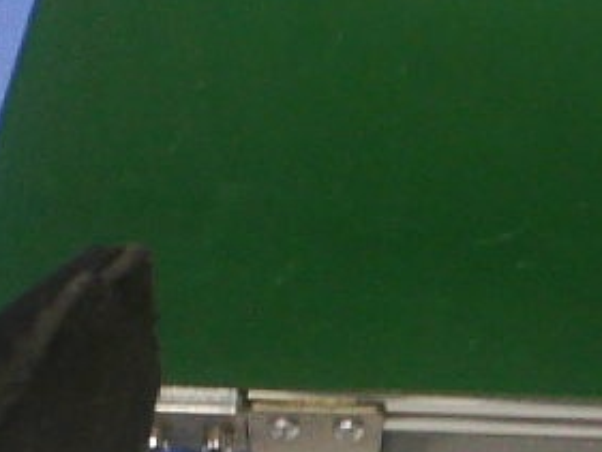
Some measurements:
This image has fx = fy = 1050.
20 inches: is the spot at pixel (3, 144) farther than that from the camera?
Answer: No.
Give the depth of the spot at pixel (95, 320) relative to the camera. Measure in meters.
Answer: Maybe 0.103 meters.
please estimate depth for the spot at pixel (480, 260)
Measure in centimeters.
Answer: Estimated at 28.0 centimeters.
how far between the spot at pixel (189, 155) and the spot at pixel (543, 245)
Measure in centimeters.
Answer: 10.1 centimeters or so.
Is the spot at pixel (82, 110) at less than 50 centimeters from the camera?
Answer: Yes.
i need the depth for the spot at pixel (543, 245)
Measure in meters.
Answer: Estimated at 0.281 meters.
